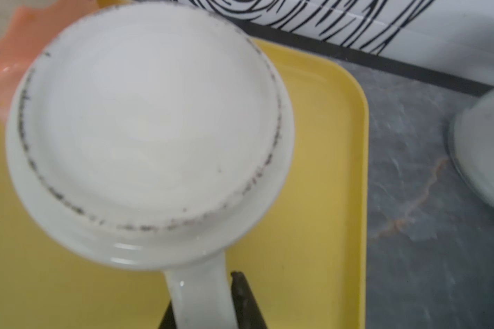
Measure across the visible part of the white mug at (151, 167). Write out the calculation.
Real size ≈ 7.0 cm
Edges: (6, 124), (272, 203)
Apparent size = √((272 - 6)² + (203 - 124)²) = 277 px
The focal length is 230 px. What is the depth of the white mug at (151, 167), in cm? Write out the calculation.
Distance = focal length × real size / apparent size = 230 × 7.0 / 277 = 5.8 cm
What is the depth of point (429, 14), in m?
0.192
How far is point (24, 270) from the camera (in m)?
0.116
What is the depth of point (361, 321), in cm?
11.3
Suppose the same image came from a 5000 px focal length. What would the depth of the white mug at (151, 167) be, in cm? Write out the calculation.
Distance = focal length × real size / apparent size = 5000 × 7.0 / 277 = 126.4 cm
